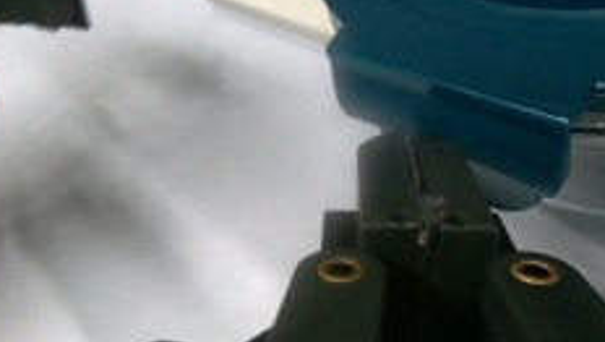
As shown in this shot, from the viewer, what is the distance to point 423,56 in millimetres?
93

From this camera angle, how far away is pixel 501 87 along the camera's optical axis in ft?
0.269

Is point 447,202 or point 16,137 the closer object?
point 447,202

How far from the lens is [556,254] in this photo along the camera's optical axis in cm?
15.0

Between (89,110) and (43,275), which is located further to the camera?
(89,110)

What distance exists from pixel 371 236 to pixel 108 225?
185 mm

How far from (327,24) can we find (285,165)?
0.064 metres

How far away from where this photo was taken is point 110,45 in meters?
0.334

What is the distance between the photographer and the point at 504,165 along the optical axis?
86mm

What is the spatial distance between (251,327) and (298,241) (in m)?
0.031

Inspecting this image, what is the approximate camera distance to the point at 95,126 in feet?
0.945

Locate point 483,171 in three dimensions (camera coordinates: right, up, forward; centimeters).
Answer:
(3.0, 0.0, 9.0)

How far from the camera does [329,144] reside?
212 mm

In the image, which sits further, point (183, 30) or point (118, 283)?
point (183, 30)

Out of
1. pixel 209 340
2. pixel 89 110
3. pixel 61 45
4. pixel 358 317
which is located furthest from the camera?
pixel 61 45

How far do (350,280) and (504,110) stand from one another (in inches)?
1.34

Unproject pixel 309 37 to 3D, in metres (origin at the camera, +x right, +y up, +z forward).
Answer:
(0.003, 0.058, 0.245)

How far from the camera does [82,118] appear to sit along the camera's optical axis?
0.978ft

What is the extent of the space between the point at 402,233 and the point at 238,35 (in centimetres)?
22.6

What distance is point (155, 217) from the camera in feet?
0.752

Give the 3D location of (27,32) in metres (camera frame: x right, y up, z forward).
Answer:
(-0.185, 0.094, 0.396)

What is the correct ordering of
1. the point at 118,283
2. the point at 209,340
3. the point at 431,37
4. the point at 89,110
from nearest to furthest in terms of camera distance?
the point at 431,37
the point at 209,340
the point at 118,283
the point at 89,110
